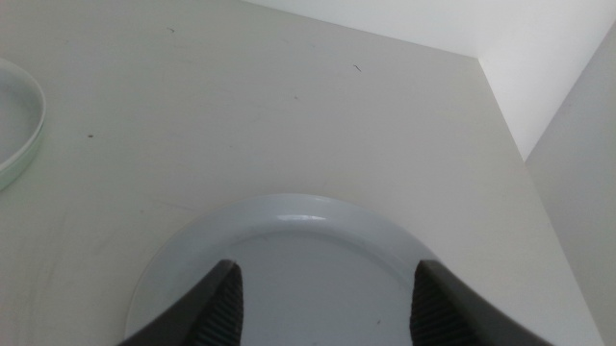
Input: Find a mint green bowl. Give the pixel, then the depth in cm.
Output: (19, 130), 32.0 centimetres
